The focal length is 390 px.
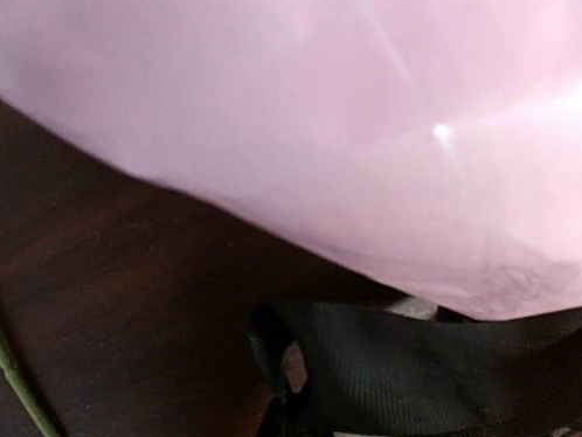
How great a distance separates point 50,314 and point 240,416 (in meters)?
0.067

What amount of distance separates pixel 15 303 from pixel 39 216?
0.097 feet

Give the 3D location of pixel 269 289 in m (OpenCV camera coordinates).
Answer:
(-0.006, 0.021, 0.114)

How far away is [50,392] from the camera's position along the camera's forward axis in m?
0.102

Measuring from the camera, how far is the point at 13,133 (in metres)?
0.108

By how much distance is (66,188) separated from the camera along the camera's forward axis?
109 mm

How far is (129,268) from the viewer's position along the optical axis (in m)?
0.110

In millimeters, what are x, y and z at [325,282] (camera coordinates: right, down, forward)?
(10, 19, 116)

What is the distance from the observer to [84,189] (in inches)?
4.33

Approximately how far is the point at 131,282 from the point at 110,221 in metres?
0.019

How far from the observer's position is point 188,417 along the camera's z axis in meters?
0.107

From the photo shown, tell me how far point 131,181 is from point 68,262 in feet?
0.106

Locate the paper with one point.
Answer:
(316, 83)

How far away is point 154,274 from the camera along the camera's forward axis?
110 mm

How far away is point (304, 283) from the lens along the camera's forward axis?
4.54 inches
